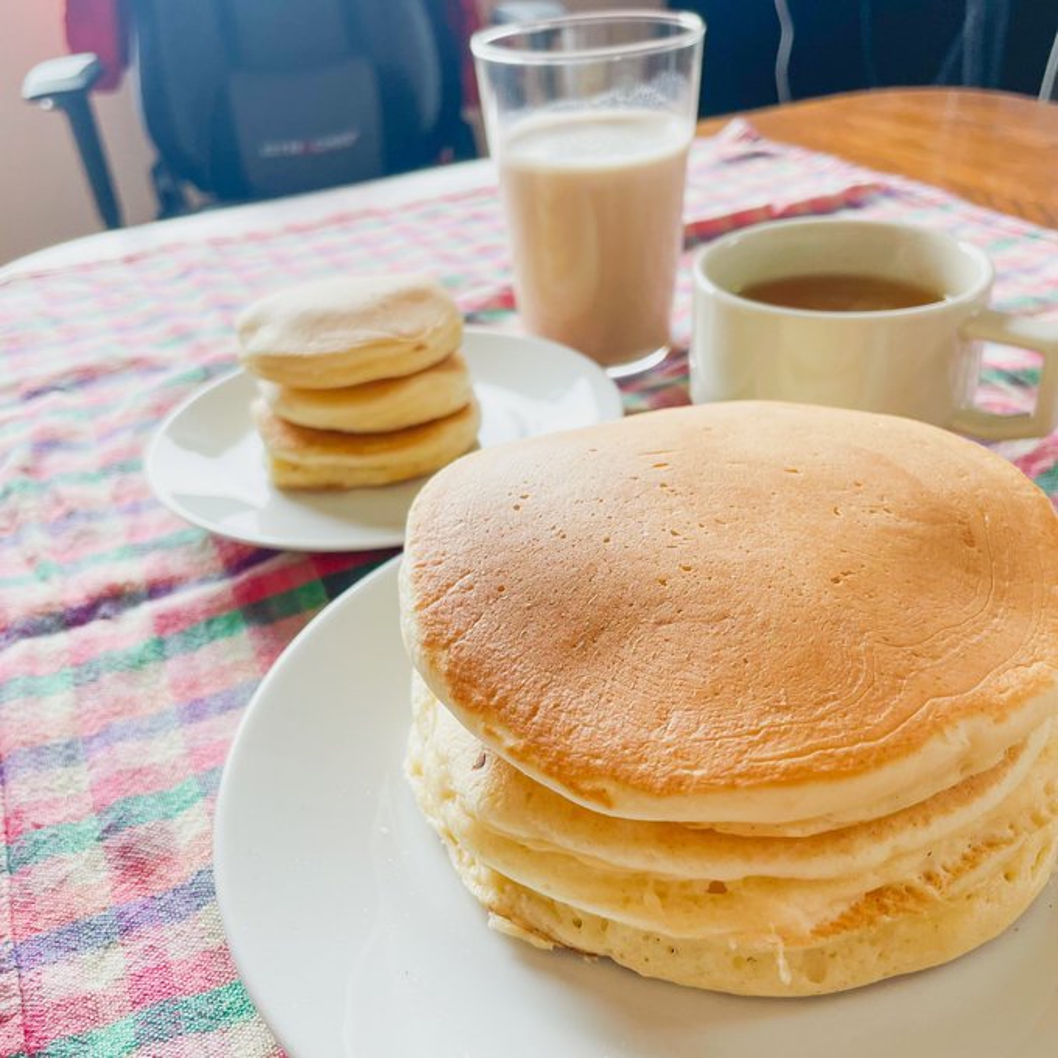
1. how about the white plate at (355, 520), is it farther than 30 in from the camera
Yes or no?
No
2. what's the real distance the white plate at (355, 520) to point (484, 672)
Approx. 14.2 cm
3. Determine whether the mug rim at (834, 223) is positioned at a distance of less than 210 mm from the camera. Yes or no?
No
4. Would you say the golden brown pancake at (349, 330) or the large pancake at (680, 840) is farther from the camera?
The golden brown pancake
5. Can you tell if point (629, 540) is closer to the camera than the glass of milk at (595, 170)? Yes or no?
Yes
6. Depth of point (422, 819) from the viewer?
Approx. 35.4 cm
